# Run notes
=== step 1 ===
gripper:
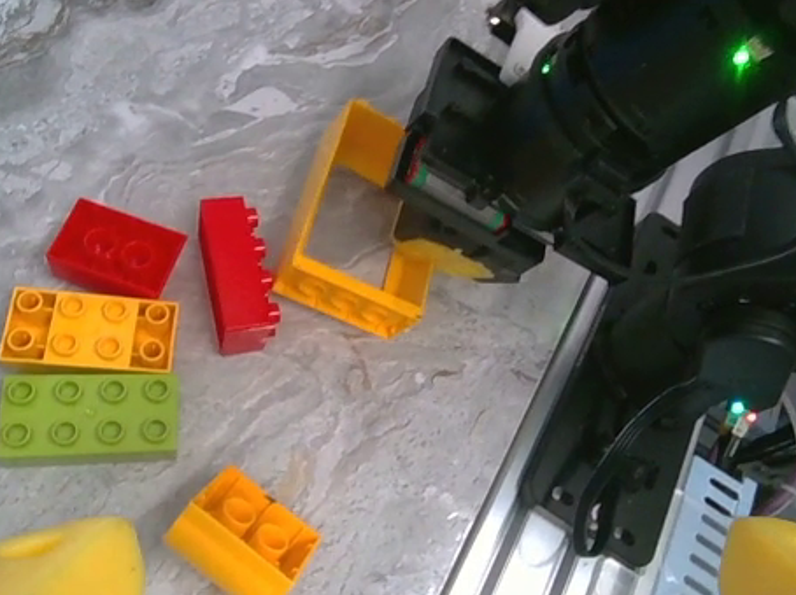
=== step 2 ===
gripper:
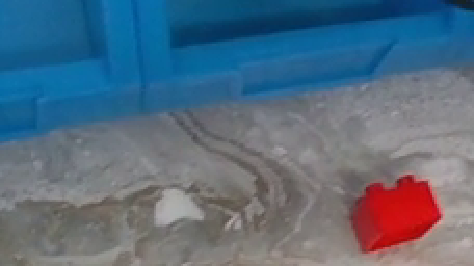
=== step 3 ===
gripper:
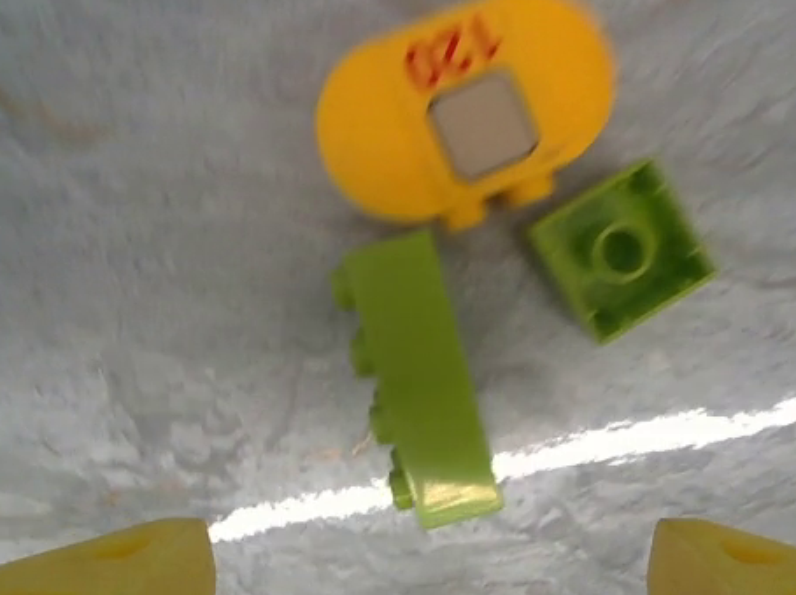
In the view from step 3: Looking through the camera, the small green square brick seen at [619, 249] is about 6.2in away.
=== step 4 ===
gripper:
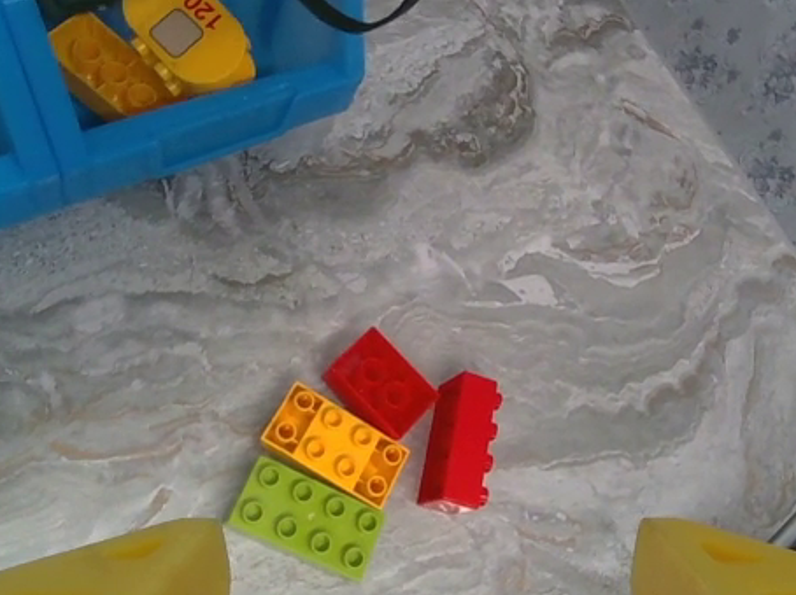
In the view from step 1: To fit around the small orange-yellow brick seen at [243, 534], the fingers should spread 1.9in.
